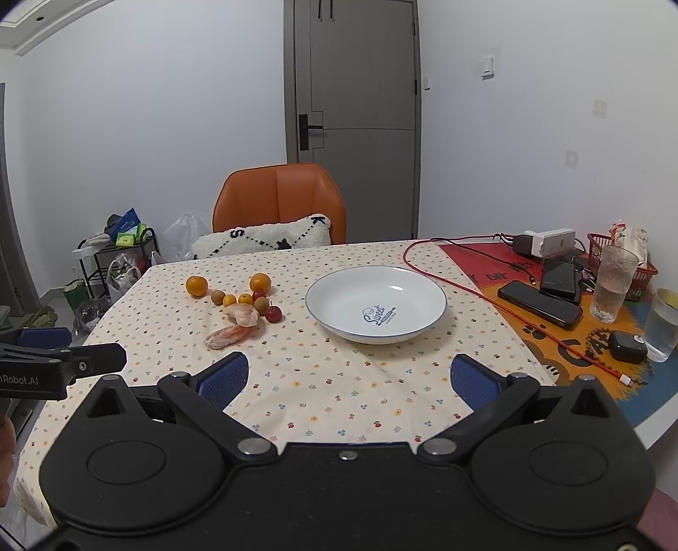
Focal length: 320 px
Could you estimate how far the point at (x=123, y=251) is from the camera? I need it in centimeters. Roughly 177.1 centimeters from the viewpoint.
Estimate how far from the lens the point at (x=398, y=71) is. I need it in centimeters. Estimated at 176.5 centimeters.
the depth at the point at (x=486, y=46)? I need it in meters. Roughly 1.020 meters.
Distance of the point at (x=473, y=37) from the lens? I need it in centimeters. 108.3 centimeters.
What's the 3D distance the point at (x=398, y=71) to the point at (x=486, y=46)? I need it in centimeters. About 87.1 centimeters, straight-line.
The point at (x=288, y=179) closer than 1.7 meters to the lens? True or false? true
